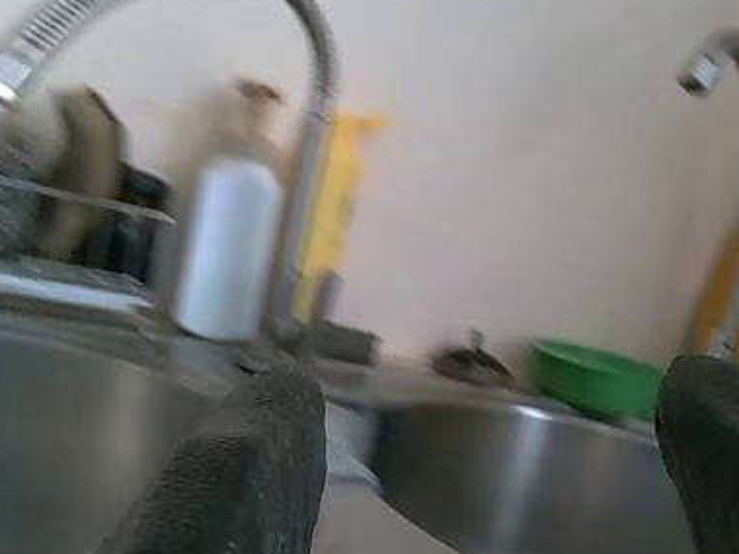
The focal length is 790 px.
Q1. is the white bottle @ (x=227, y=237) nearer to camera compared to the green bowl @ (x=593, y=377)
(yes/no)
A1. Yes.

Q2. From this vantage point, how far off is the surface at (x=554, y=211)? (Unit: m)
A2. It's about 0.777 meters away.

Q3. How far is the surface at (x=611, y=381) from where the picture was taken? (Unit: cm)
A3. Roughly 66.6 centimeters from the viewpoint.

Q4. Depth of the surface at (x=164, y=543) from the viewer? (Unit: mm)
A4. The camera is 61 millimeters from the surface at (x=164, y=543).

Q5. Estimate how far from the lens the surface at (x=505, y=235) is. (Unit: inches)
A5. I'd say 29.9 inches.

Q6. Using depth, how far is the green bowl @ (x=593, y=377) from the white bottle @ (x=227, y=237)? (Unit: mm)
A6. I'd say 331 millimeters.

